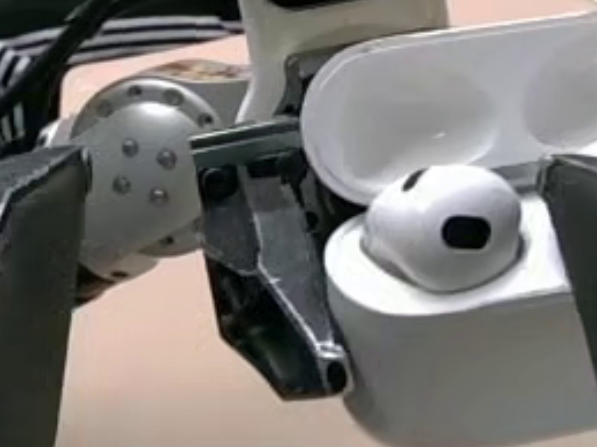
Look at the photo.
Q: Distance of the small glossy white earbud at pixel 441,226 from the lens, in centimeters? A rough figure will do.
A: Roughly 12 centimeters.
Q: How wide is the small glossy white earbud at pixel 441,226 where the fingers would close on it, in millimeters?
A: Roughly 20 millimeters.
